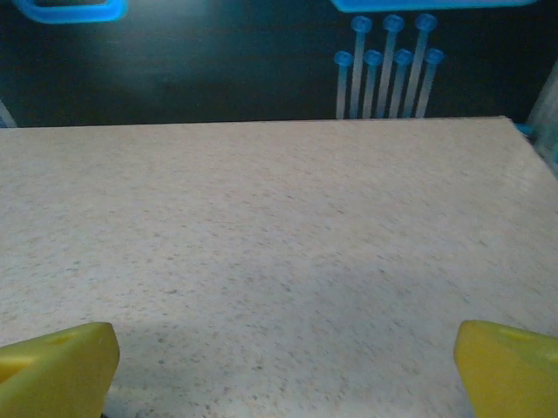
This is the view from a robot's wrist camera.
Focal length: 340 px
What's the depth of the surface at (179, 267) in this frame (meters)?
0.318m
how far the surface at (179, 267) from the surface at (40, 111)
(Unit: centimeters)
38.0cm
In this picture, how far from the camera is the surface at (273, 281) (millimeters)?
302mm
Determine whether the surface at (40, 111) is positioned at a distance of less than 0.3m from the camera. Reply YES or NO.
NO
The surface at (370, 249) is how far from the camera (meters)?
0.321m
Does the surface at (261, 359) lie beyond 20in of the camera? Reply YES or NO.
NO
